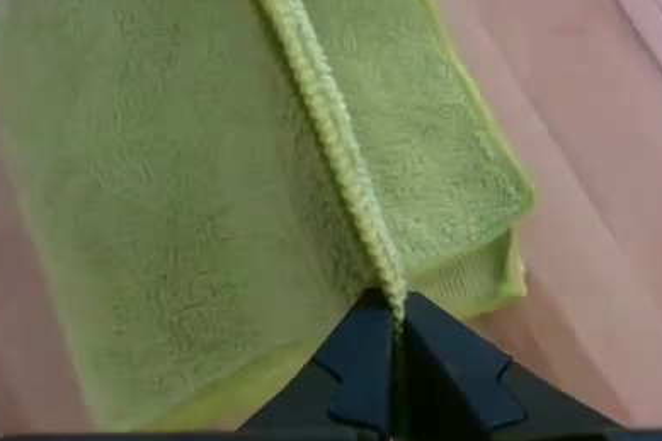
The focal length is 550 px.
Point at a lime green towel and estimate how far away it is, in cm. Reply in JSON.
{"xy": [223, 154], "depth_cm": 14.7}
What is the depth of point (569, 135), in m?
0.207
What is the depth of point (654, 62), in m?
0.213
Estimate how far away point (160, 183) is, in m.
0.152
